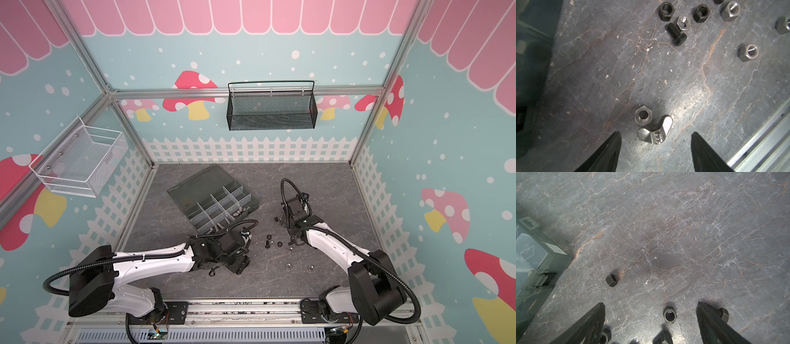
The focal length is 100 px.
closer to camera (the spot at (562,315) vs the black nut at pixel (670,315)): black nut at pixel (670,315)
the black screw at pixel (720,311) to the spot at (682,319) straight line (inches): 2.3
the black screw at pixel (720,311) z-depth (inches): 5.9
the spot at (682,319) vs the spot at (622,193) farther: spot at (622,193)
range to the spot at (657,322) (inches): 6.7
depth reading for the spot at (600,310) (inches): 3.5
